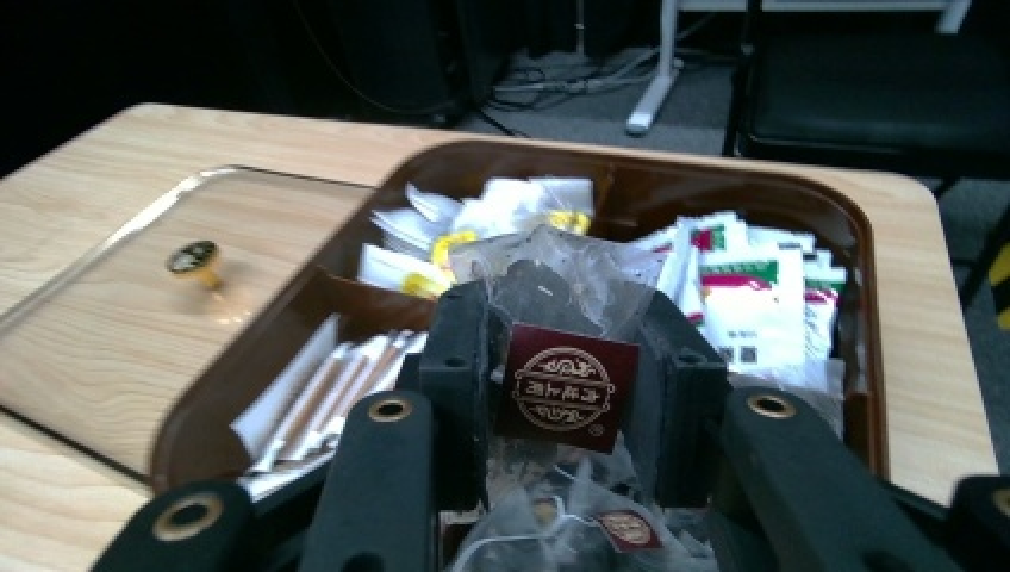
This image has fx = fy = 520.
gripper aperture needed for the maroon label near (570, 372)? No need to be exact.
Close to 2 cm.
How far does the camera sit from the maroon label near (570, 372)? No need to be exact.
Maybe 9 cm.
